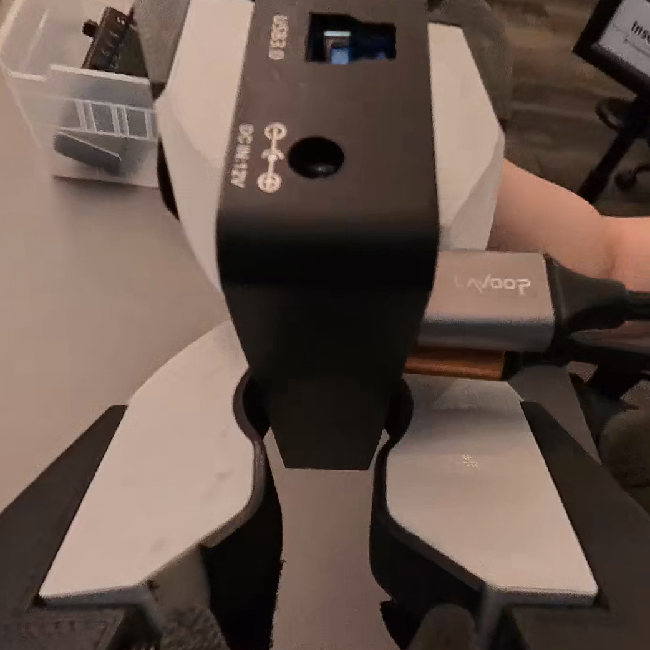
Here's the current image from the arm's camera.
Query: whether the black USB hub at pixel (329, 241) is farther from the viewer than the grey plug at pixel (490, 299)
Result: Nope
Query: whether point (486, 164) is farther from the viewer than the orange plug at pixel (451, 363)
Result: Yep
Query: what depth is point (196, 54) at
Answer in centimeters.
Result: 12 cm
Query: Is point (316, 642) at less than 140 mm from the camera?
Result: Nope
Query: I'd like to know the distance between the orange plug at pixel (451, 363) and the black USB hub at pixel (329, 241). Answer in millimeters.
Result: 41 mm
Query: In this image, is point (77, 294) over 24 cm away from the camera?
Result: Yep
